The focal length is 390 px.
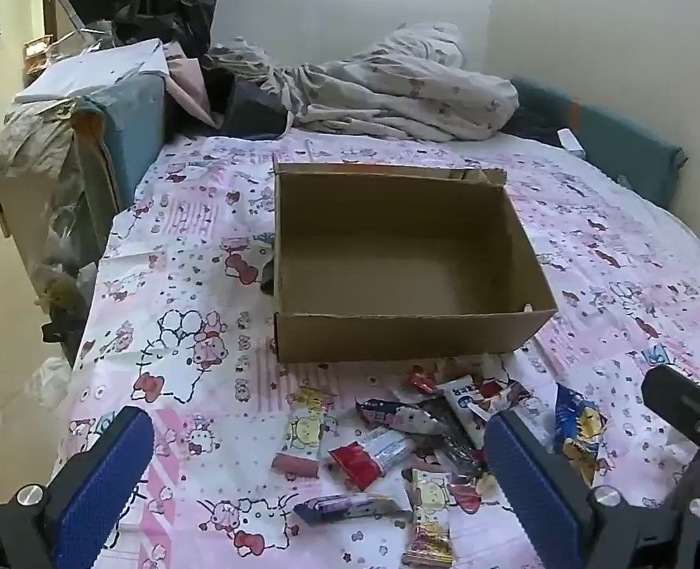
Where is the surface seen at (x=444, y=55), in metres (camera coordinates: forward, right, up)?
(1.220, 0.357, 0.831)

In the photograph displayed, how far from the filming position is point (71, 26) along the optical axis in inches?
37.45

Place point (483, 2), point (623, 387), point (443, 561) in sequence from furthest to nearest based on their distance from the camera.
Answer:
1. point (483, 2)
2. point (623, 387)
3. point (443, 561)

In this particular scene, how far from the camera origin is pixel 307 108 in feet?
3.817

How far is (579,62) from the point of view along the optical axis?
1.202 metres

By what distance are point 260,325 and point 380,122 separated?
0.876m

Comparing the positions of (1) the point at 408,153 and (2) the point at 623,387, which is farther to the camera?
(1) the point at 408,153

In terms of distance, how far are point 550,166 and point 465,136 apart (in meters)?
0.299

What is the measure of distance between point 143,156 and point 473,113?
1.001 metres

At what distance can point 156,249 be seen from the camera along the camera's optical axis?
0.524m

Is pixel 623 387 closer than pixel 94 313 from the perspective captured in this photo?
Yes

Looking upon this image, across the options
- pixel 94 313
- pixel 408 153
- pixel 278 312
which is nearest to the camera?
pixel 278 312

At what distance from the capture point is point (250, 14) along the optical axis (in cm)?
139.1

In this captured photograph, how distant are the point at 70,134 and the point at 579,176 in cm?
136.8

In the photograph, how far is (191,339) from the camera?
402 millimetres

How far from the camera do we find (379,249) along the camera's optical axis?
50.5cm

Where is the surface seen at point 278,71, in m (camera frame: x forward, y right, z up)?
(1.339, -0.263, 0.831)

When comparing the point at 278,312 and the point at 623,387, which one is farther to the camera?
the point at 623,387

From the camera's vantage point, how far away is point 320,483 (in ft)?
0.941

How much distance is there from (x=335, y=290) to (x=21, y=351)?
1115 millimetres

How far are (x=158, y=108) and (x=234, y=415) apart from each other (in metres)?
0.809

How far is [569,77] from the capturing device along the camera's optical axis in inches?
50.34

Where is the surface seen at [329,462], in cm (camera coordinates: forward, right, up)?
(30.5, -1.5, -15.0)
